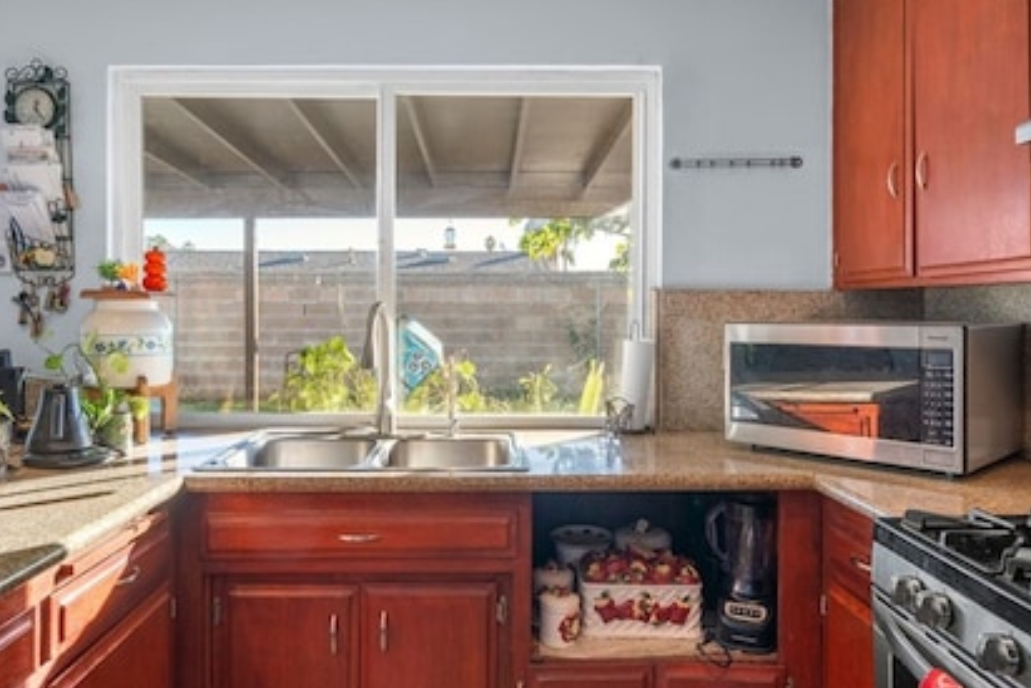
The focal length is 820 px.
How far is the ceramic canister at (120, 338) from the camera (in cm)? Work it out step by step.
Opposite edges: (126, 290), (126, 388)
Physical size: about 27.4 cm
Size in the image = 388 - 290 = 98 px
Distance = focal length * physical size / size in the image = 820 * 27.4 / 98 = 229.3 cm
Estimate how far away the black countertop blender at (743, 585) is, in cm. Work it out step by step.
Opposite edges: (738, 498), (740, 650)
Physical size: about 36.2 cm
Size in the image = sqrt((740 - 738)^2 + (650 - 498)^2) = 152 px
Distance = focal length * physical size / size in the image = 820 * 36.2 / 152 = 195.3 cm
